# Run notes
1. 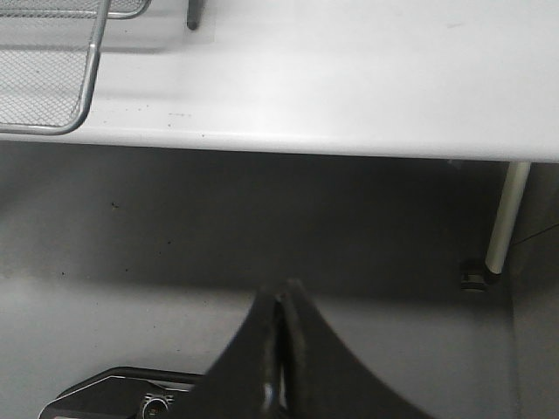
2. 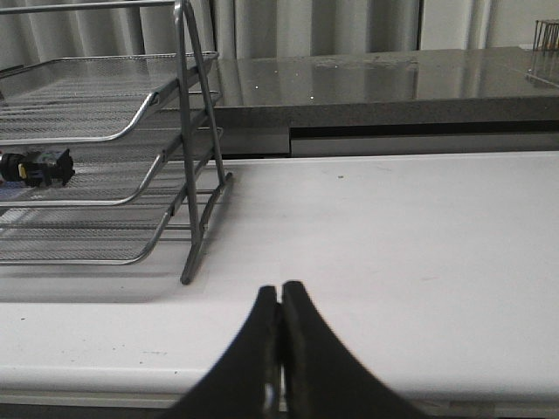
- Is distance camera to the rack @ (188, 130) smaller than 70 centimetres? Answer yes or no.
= Yes.
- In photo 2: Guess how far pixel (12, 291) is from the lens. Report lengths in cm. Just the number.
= 43.3
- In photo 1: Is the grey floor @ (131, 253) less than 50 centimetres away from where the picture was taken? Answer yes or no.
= No.
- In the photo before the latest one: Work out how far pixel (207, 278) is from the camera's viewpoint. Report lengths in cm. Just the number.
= 105.7
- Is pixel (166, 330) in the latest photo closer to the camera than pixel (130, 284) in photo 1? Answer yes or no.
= Yes.
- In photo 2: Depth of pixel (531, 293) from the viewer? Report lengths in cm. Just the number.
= 39.6
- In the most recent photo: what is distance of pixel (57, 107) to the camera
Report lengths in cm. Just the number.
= 50.0
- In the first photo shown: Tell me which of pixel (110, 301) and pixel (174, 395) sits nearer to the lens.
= pixel (174, 395)
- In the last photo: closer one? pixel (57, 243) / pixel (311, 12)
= pixel (57, 243)
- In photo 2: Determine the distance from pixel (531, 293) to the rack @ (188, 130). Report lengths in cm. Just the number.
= 37.4
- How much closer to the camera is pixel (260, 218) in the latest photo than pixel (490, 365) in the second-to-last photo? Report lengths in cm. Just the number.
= 39.2
